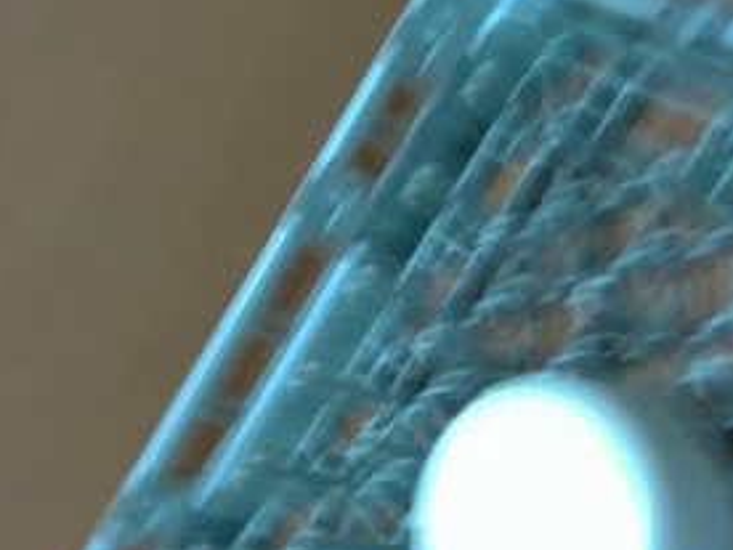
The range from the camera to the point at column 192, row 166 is 0.463 m.
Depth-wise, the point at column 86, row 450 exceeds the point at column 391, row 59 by 0.100 m.
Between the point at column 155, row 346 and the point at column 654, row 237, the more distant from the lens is the point at column 155, row 346.
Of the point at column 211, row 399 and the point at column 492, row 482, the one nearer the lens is the point at column 492, row 482.
